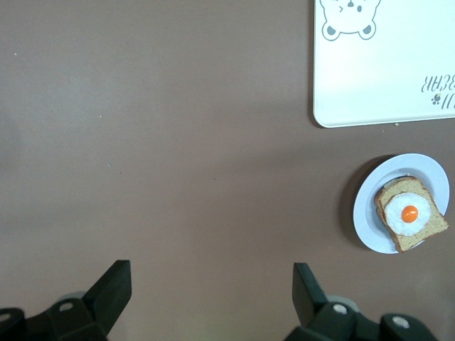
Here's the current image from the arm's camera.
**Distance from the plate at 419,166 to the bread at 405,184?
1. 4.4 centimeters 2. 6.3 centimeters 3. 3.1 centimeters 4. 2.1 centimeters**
1. 4.4 centimeters

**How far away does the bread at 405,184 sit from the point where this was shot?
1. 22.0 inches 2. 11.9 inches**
1. 22.0 inches

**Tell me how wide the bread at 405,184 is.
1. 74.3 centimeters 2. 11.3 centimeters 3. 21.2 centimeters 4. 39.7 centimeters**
2. 11.3 centimeters

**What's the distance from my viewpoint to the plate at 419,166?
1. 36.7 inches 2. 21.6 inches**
2. 21.6 inches

